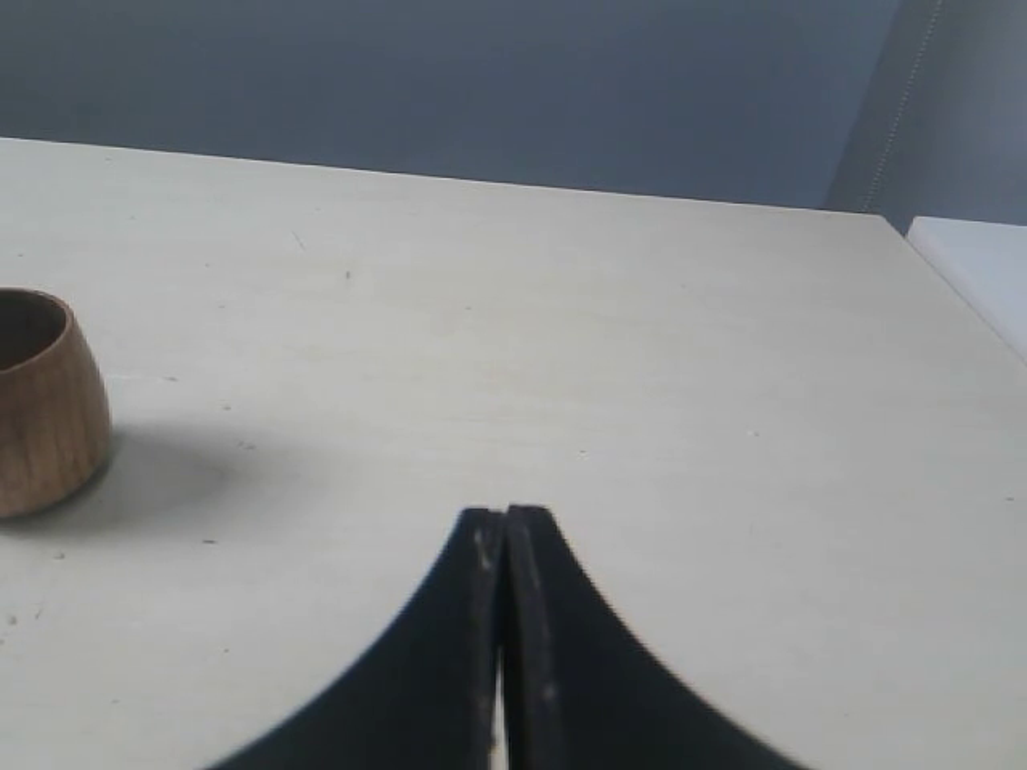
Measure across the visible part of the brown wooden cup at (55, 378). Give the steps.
Real size ≈ 8.2 cm
Edges: (55, 299), (55, 501)
Size in the image = 501 - 299 = 202 px
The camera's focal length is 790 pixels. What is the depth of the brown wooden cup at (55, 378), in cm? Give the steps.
Distance from the camera = focal length * real size / size in the image = 790 * 8.2 / 202 = 32.1 cm
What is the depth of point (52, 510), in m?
0.335
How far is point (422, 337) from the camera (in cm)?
47.0
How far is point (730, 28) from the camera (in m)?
0.854
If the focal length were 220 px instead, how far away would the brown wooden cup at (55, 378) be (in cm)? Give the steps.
Distance from the camera = focal length * real size / size in the image = 220 * 8.2 / 202 = 8.9 cm
